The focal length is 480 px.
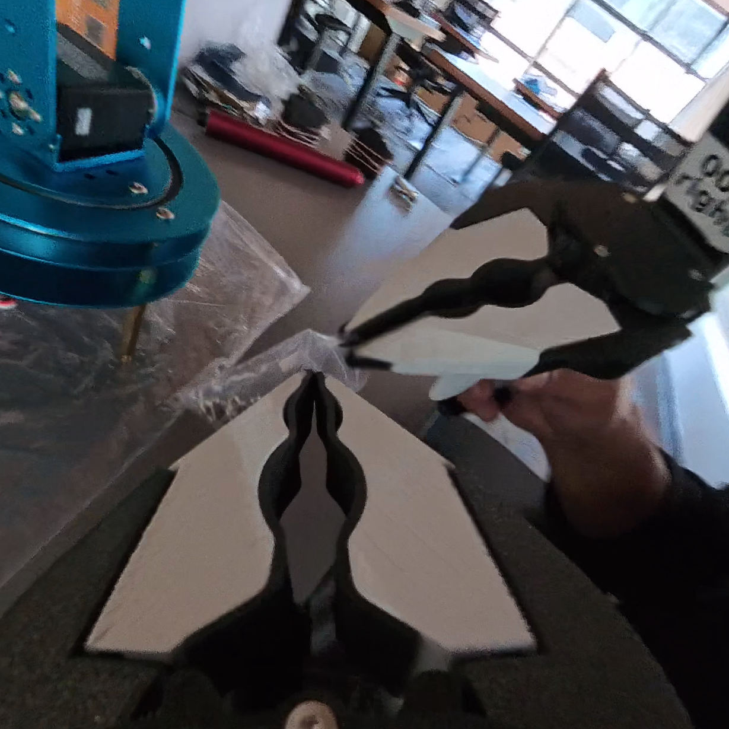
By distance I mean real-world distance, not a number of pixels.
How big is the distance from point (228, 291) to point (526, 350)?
18.4 centimetres

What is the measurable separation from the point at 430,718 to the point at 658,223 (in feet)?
0.756

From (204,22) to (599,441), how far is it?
47.8 cm

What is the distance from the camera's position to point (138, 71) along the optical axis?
179 millimetres

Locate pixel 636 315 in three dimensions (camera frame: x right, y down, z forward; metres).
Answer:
(0.101, -0.016, 0.195)

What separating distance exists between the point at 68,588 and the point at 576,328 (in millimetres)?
173

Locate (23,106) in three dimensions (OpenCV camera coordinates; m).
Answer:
(-0.102, -0.075, 0.142)

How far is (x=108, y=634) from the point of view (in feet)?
0.188

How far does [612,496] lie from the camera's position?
1.007ft

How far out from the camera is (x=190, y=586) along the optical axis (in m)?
0.065

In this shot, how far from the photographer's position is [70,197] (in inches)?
5.95

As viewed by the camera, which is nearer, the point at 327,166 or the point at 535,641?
the point at 535,641

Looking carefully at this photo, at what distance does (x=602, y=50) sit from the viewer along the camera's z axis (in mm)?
5543

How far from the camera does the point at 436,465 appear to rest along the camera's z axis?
96 mm

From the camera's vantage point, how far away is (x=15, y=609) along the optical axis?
0.195 ft
